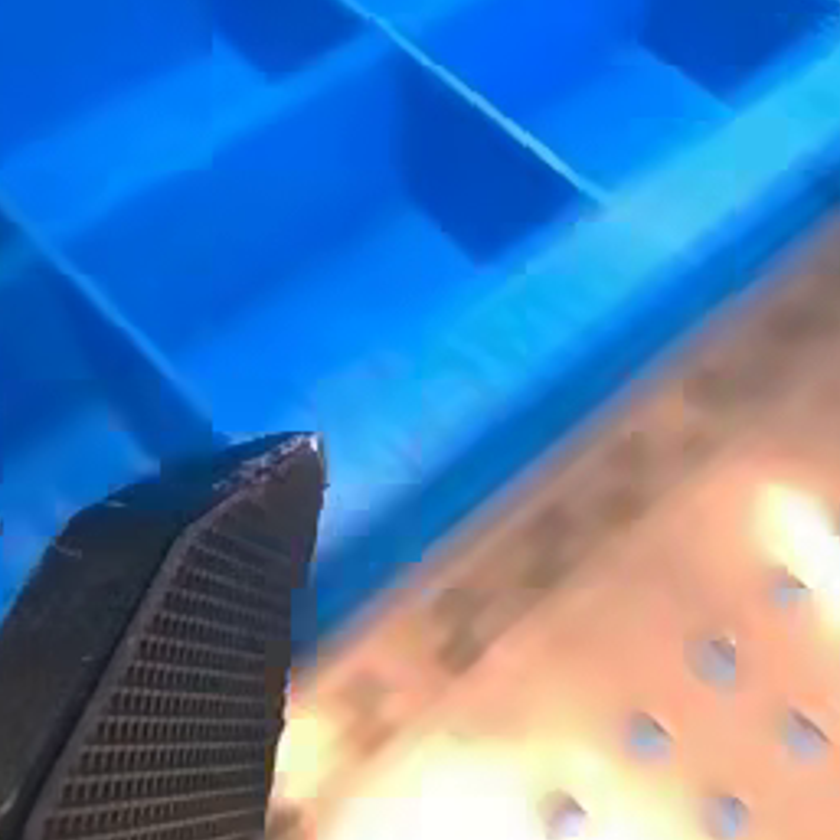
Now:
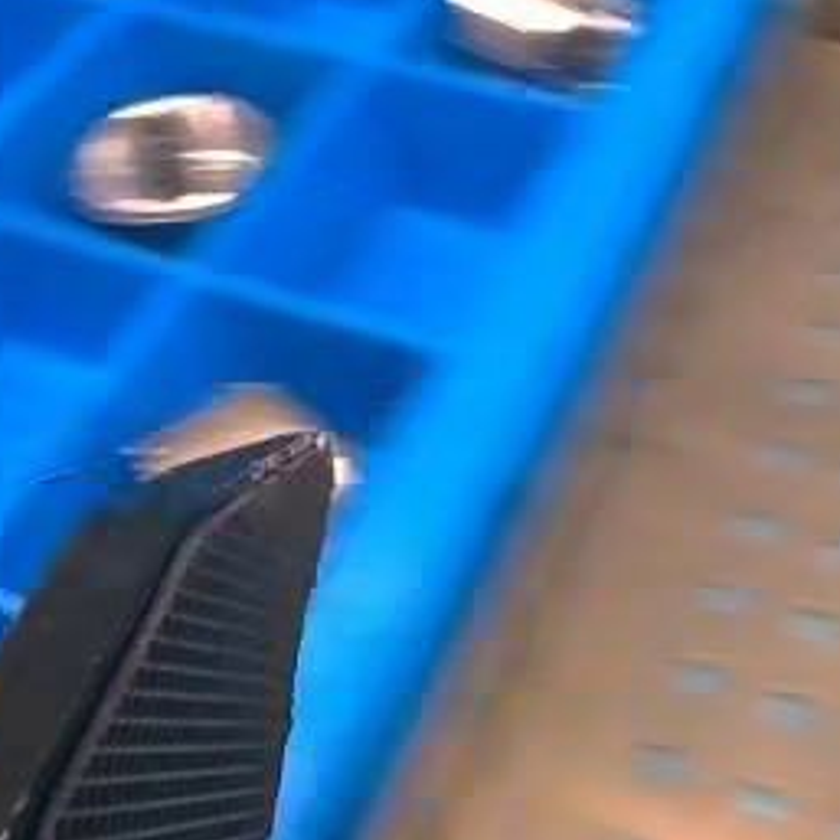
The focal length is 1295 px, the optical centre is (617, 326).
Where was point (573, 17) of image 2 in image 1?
out of view
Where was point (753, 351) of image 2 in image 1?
out of view
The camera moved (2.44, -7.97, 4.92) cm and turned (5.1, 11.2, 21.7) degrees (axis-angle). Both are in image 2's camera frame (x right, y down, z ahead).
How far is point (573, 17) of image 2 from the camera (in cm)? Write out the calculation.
Same point in image 1: out of view, so can't triangulate
Depth ≈ 26.9 cm
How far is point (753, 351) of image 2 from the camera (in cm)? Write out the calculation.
Same point in image 1: out of view, so can't triangulate
Depth ≈ 25.1 cm
